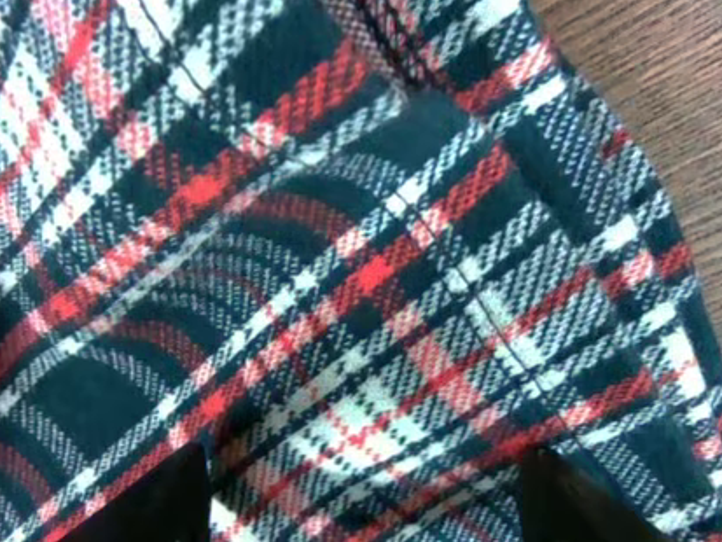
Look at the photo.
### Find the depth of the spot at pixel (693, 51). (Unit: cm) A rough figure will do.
9cm

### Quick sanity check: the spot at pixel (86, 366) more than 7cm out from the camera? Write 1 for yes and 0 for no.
1

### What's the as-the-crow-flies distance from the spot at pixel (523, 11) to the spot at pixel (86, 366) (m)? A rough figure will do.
0.09m

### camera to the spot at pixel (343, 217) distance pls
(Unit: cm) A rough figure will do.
9cm

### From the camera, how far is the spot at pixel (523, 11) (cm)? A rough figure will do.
7cm

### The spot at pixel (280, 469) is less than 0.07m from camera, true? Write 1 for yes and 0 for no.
0

